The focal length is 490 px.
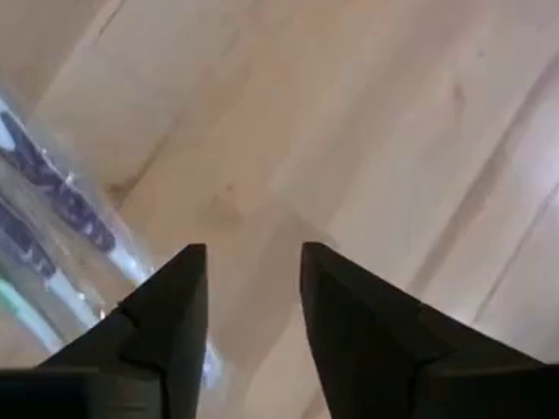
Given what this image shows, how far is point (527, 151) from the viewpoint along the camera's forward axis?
0.256 metres

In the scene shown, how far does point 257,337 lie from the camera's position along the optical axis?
0.214 metres

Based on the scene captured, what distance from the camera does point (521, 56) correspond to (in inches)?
9.64

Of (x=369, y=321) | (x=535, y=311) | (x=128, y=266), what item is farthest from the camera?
(x=535, y=311)

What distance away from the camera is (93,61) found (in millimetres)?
170

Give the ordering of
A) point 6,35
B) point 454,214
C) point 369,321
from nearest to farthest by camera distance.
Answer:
point 369,321
point 6,35
point 454,214

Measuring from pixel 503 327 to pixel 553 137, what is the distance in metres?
0.098

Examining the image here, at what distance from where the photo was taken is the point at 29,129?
0.165 metres

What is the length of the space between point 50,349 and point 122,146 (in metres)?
0.082

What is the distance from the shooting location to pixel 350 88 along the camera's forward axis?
0.696ft

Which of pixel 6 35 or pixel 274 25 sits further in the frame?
pixel 274 25

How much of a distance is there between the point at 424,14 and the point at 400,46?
1.8 cm

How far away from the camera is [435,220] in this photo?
0.241 metres

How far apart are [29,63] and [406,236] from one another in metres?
0.174

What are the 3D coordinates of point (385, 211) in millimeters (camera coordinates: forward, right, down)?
(229, 46, 1)

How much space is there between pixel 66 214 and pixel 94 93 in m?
0.046

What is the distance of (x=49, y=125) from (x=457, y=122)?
17.7 centimetres

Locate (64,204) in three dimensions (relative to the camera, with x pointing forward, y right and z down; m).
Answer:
(0.173, -0.079, -0.002)

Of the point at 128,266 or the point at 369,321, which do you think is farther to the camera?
the point at 128,266

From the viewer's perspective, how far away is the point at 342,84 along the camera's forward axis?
21.0 centimetres

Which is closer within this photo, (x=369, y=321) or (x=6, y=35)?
(x=369, y=321)

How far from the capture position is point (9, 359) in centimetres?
17.5

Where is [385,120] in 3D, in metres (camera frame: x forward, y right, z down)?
(0.221, 0.045, -0.039)
